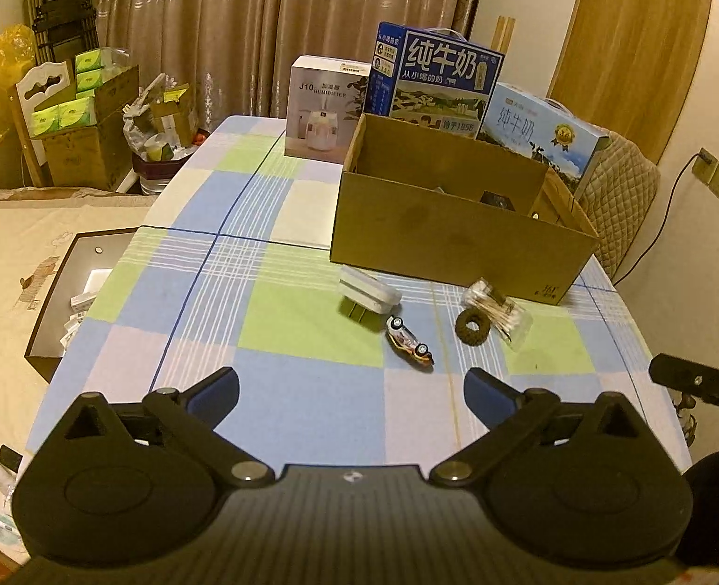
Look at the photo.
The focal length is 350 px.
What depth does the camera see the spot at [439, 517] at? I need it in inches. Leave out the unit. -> 1.9
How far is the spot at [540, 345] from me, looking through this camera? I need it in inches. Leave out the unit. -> 15.5
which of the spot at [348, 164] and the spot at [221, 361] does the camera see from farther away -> spot at [348, 164]
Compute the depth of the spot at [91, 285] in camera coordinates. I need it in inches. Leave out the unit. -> 24.5
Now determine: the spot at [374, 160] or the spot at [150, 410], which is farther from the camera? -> spot at [374, 160]
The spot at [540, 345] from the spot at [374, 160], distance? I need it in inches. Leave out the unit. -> 14.8
